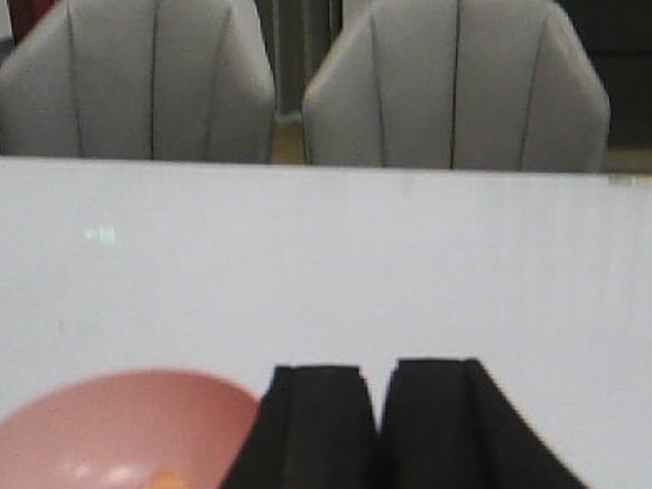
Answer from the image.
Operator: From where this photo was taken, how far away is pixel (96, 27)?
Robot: 55.8 in
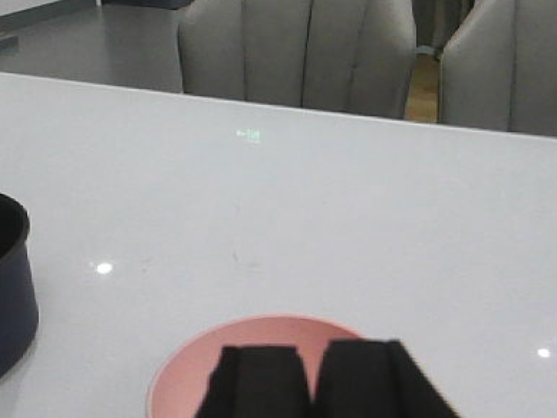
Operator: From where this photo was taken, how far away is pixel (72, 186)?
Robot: 29.3 in
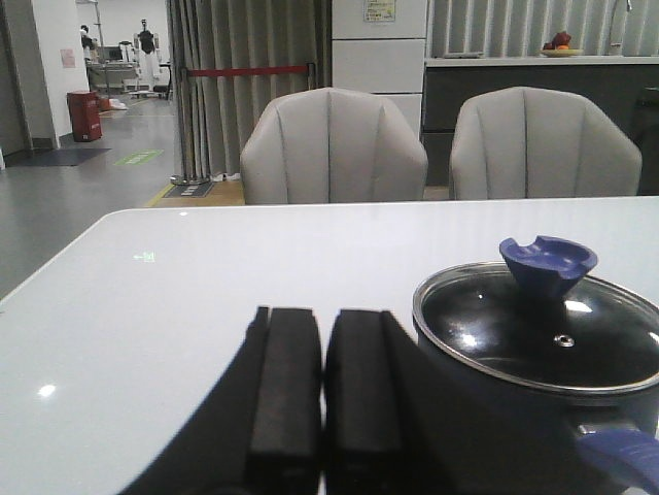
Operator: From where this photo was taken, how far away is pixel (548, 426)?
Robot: 11.3 in
